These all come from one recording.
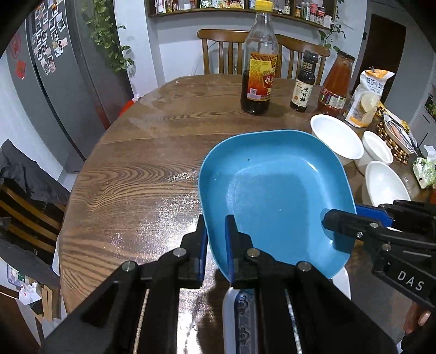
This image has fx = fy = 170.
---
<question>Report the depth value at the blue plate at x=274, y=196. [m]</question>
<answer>Seen from the camera, the blue plate at x=274, y=196 lies at a depth of 0.136 metres.</answer>
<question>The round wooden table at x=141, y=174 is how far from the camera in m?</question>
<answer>From the viewpoint of this photo, the round wooden table at x=141, y=174 is 0.248 metres away.</answer>
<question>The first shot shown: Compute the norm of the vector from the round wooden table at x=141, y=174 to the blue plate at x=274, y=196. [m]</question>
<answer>The round wooden table at x=141, y=174 and the blue plate at x=274, y=196 sit about 0.206 metres from each other.</answer>
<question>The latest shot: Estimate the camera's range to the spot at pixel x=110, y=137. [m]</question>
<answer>The distance from the camera to the spot at pixel x=110, y=137 is 0.309 metres.</answer>
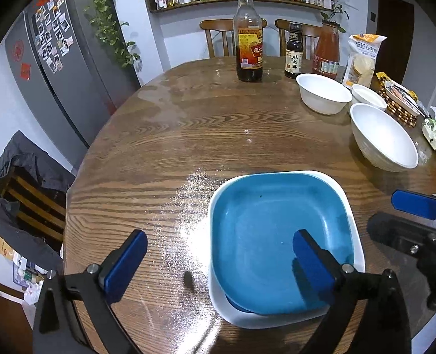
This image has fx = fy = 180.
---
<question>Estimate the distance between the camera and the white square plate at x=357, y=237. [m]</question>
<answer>The photo places the white square plate at x=357, y=237 at a depth of 0.121 metres.</answer>
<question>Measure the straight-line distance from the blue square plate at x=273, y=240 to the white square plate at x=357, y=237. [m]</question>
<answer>In the real scene, the blue square plate at x=273, y=240 and the white square plate at x=357, y=237 are separated by 0.088 metres, point to point.</answer>
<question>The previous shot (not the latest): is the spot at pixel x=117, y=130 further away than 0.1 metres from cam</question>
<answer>yes</answer>
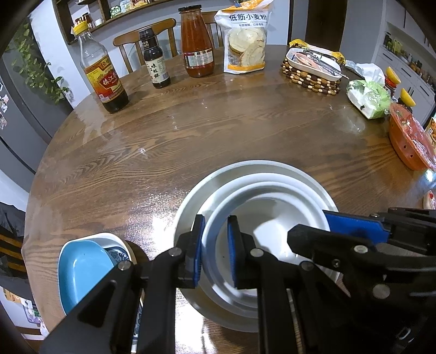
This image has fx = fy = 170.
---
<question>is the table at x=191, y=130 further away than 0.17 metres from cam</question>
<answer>yes</answer>
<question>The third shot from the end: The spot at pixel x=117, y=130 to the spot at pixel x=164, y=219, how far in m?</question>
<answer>The straight-line distance between the spot at pixel x=117, y=130 and the spot at pixel x=164, y=219 is 0.261 metres.</answer>
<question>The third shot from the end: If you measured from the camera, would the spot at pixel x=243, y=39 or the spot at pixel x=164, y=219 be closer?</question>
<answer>The nearer to the camera, of the spot at pixel x=243, y=39 and the spot at pixel x=164, y=219, is the spot at pixel x=164, y=219.</answer>
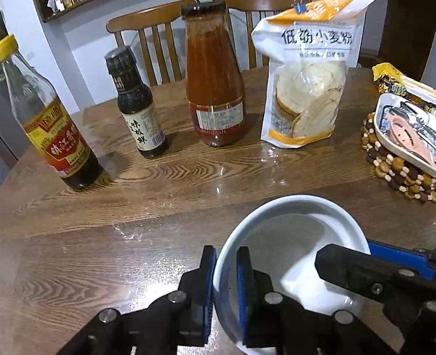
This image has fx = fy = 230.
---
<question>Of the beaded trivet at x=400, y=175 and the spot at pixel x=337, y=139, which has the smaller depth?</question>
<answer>Between the beaded trivet at x=400, y=175 and the spot at pixel x=337, y=139, the one that comes first in depth is the beaded trivet at x=400, y=175.</answer>
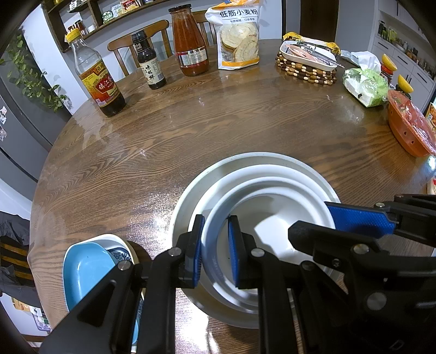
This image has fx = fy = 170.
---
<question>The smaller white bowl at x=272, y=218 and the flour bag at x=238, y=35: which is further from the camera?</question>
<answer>Of the pair the smaller white bowl at x=272, y=218 and the flour bag at x=238, y=35, the one farther out is the flour bag.</answer>
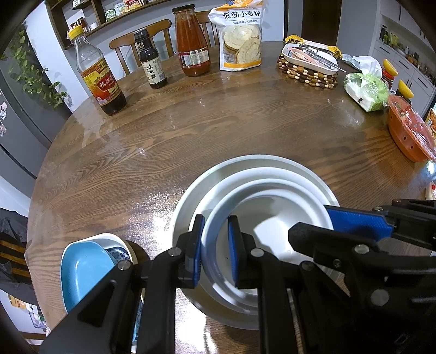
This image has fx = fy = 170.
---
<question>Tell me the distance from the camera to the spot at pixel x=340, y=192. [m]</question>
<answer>The photo places the spot at pixel x=340, y=192 at a depth of 0.174 metres.</answer>
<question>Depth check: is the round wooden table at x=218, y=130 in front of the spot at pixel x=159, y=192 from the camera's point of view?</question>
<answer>no</answer>
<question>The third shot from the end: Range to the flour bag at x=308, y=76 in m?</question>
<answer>The photo places the flour bag at x=308, y=76 at a depth of 0.219 metres.</answer>
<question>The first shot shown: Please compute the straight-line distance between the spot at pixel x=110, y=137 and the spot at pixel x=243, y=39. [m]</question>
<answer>The spot at pixel x=243, y=39 lies at a distance from the spot at pixel x=110, y=137 of about 1.044 metres.</answer>
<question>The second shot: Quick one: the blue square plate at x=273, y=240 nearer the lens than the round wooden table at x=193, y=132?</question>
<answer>yes</answer>
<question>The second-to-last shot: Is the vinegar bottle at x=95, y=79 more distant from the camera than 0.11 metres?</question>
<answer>yes</answer>
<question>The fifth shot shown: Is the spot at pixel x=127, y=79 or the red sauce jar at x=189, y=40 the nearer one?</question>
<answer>Depth-wise, of the spot at pixel x=127, y=79 and the red sauce jar at x=189, y=40, the nearer is the red sauce jar at x=189, y=40.</answer>
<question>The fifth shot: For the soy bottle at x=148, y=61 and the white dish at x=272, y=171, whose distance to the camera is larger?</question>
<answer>Of the soy bottle at x=148, y=61 and the white dish at x=272, y=171, the one with the larger depth is the soy bottle.</answer>
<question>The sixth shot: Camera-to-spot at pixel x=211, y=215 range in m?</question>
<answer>The distance between the camera and the spot at pixel x=211, y=215 comes out to 0.098 metres.</answer>
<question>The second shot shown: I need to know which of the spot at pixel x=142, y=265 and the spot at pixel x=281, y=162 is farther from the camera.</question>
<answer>Comparing how far the spot at pixel x=142, y=265 and the spot at pixel x=281, y=162 are from the camera, the farther is the spot at pixel x=281, y=162.</answer>
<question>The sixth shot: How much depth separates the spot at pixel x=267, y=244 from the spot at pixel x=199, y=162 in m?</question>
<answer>Compared with the spot at pixel x=267, y=244, the spot at pixel x=199, y=162 is farther from the lens by 0.086 metres.</answer>
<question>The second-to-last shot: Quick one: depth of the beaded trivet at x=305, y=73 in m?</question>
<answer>The estimated depth of the beaded trivet at x=305, y=73 from the camera is 0.286 metres.</answer>
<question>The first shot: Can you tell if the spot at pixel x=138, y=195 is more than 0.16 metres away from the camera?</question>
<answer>yes</answer>
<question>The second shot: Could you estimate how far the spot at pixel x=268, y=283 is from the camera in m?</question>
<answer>Measured from the camera, the spot at pixel x=268, y=283 is 0.126 metres away.</answer>
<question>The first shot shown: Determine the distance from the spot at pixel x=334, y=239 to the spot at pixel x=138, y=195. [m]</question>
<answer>distance from the spot at pixel x=334, y=239 to the spot at pixel x=138, y=195 is roughly 0.245 metres</answer>
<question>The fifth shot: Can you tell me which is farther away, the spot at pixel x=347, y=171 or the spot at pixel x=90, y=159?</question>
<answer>Of the spot at pixel x=347, y=171 and the spot at pixel x=90, y=159, the more remote from the camera is the spot at pixel x=90, y=159.</answer>
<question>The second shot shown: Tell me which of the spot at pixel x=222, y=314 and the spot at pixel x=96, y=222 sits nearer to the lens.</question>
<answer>Between the spot at pixel x=222, y=314 and the spot at pixel x=96, y=222, the one closer to the camera is the spot at pixel x=222, y=314.</answer>
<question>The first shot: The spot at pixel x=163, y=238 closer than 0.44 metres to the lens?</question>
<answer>yes</answer>
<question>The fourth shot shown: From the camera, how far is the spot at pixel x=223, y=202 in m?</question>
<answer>The spot at pixel x=223, y=202 is at a depth of 0.255 metres.</answer>
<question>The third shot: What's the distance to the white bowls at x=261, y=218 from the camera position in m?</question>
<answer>The white bowls at x=261, y=218 appear at a camera distance of 0.133 metres.</answer>
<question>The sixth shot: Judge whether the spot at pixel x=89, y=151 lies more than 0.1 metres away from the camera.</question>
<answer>yes</answer>
